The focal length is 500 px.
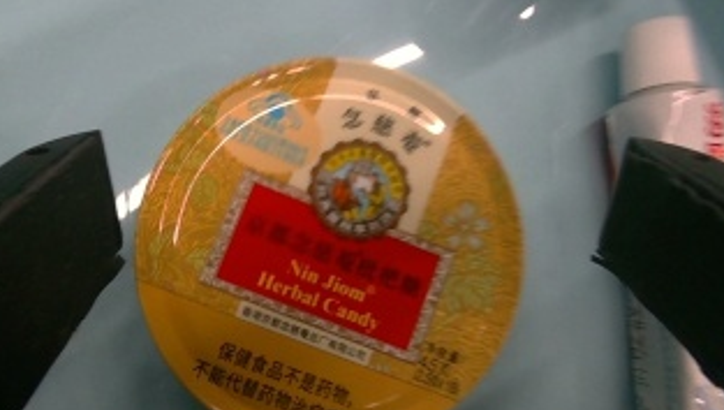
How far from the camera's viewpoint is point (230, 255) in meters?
0.086

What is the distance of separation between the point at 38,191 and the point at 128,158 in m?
0.045

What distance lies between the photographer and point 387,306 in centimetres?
9.1

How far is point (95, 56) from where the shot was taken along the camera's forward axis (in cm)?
10.8

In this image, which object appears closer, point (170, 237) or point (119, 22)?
point (170, 237)

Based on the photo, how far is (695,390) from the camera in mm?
105

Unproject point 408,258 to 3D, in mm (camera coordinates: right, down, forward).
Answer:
(8, 10, 92)

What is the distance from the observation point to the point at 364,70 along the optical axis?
0.305 ft

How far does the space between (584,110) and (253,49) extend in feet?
0.269

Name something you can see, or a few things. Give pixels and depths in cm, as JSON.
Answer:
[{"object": "round yellow candy tin", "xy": [331, 258], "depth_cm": 9.0}]

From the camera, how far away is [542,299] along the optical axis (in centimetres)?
12.0

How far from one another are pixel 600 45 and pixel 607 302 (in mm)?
64

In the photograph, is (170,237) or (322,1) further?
(322,1)

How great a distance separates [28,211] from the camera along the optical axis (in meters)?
0.062

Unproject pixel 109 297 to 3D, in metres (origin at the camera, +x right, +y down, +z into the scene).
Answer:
(-0.054, 0.020, 0.103)

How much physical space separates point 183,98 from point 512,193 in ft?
0.240

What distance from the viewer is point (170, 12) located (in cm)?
11.2

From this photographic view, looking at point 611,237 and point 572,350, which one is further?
point 572,350
